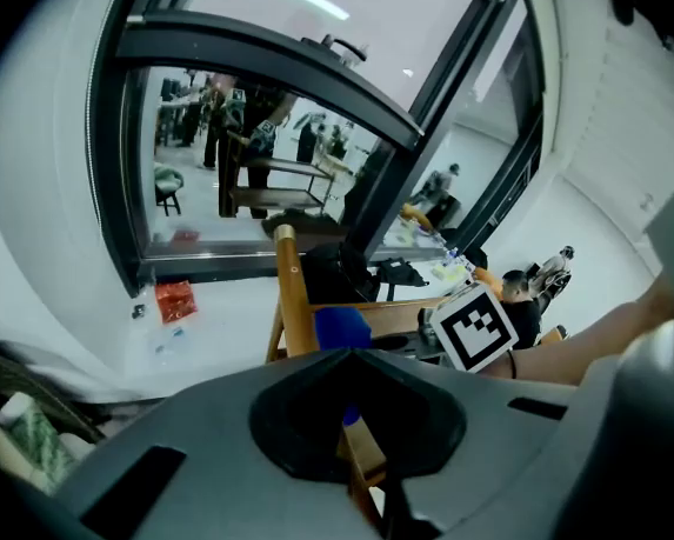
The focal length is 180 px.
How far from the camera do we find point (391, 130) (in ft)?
1.500

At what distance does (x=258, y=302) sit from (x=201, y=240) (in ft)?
1.219

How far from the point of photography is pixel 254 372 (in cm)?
6.9

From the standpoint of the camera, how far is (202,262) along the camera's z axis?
557 mm

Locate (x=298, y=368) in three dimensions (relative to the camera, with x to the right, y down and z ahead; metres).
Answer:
(-0.018, 0.045, 0.075)

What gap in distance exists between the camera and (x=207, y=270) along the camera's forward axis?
54.8cm

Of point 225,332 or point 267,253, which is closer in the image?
point 225,332

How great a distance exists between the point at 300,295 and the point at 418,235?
1.753 m

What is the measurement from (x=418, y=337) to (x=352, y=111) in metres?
0.536

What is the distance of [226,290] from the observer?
1.875 feet

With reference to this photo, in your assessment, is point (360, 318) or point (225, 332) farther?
point (225, 332)

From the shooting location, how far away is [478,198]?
1.554 metres

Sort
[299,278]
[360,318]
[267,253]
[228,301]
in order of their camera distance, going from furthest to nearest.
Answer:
[267,253]
[228,301]
[360,318]
[299,278]

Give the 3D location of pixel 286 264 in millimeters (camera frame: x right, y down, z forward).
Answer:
(-57, -6, 196)

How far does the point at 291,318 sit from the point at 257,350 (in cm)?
42.5

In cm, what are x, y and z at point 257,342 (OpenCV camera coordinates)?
(-24.3, 22.1, 49.8)

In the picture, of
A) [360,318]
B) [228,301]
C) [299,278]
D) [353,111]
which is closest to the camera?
[299,278]

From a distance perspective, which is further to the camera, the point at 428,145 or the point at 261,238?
the point at 261,238

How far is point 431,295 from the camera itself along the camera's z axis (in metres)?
1.128

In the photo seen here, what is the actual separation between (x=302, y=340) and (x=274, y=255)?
2.079 ft

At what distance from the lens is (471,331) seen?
12.5 cm

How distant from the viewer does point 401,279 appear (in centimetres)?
102.2

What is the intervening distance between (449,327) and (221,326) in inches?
22.99
